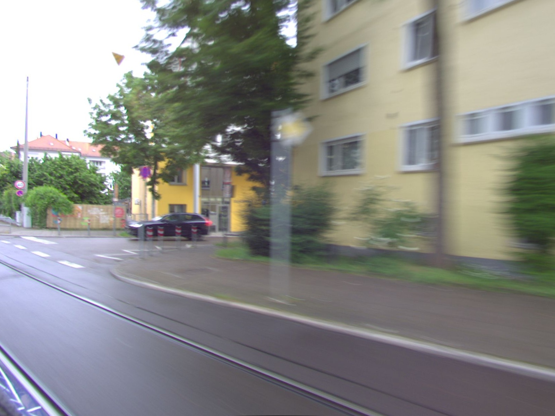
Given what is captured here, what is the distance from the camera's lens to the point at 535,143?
619 cm

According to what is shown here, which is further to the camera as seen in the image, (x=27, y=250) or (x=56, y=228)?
(x=56, y=228)

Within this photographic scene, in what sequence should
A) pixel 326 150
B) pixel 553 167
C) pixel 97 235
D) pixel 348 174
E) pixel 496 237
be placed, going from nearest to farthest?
pixel 553 167 → pixel 496 237 → pixel 348 174 → pixel 326 150 → pixel 97 235

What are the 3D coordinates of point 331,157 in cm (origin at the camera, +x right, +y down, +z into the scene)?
(212, -193, 1348)

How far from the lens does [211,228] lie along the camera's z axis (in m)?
21.2

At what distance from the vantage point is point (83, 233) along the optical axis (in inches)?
913

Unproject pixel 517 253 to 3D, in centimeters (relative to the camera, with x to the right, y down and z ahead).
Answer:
(517, 95, 742)

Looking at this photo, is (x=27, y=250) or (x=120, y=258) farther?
(x=27, y=250)

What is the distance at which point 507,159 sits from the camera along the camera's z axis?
24.8 feet

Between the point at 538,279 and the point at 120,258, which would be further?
the point at 120,258

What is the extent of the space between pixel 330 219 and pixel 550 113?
5140 mm

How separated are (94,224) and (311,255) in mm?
20679

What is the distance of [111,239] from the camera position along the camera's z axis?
2084cm

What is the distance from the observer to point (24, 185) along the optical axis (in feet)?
83.9

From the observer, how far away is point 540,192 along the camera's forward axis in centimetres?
562

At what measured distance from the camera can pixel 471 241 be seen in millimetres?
8224

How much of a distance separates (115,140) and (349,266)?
54.4ft

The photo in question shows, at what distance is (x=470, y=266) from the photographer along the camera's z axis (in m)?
7.27

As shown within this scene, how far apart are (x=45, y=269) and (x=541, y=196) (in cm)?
1142

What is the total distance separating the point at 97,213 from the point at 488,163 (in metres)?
24.1

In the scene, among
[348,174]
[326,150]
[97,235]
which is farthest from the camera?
[97,235]

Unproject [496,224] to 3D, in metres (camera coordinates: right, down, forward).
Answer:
(4.96, 0.37, 7.77)

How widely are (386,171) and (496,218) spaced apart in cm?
345
